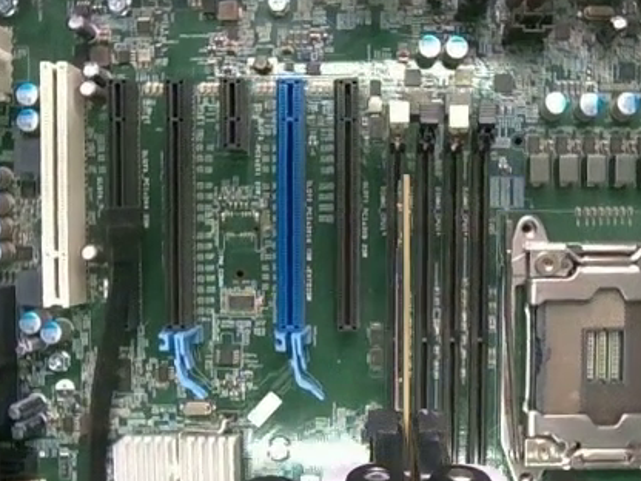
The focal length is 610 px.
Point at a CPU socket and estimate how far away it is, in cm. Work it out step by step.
Position in the image: (601, 386)
Edges: (602, 467), (605, 243)
Apparent size = √((605 - 602)² + (467 - 243)²) = 224 px
Physical size ≈ 8.3 cm
Depth = focal length · physical size / apparent size = 610 · 8.3 / 224 = 22.6 cm
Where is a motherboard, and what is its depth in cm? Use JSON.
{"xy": [424, 196], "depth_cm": 22.3}
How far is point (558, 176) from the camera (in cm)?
22.5
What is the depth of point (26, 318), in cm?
21.7
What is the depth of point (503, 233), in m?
0.23
